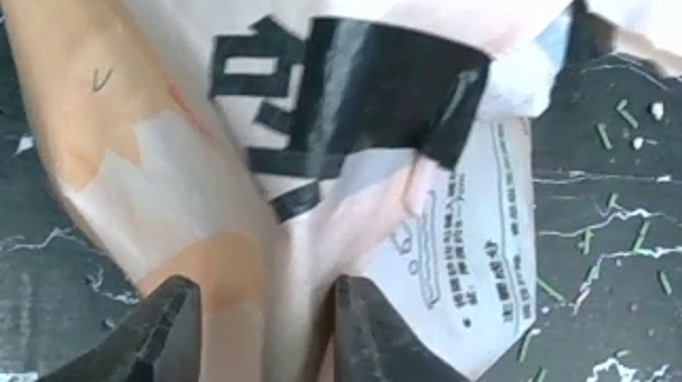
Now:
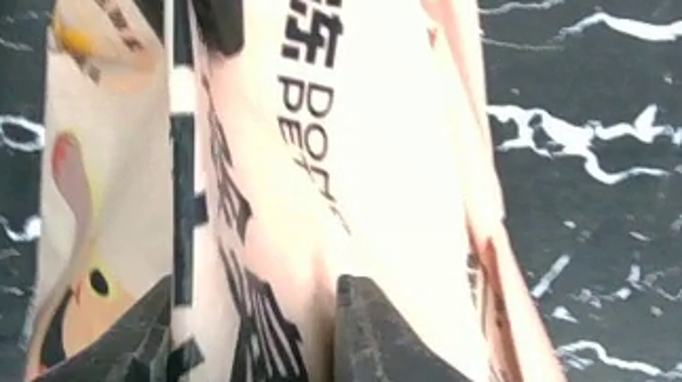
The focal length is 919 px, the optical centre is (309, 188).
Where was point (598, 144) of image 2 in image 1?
out of view
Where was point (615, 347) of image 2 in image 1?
hidden
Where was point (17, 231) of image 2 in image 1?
out of view
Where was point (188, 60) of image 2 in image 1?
moved
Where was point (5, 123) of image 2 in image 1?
out of view
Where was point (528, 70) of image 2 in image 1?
out of view
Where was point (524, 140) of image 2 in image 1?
out of view
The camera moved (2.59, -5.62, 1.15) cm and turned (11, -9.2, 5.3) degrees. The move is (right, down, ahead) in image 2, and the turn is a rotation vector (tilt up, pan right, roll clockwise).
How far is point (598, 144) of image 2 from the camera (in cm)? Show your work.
Same point in image 1: out of view, so can't triangulate
Depth by eye: about 30.1 cm
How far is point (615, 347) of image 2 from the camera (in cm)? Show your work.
Same point in image 1: hidden, so can't triangulate
Depth by eye: about 27.7 cm
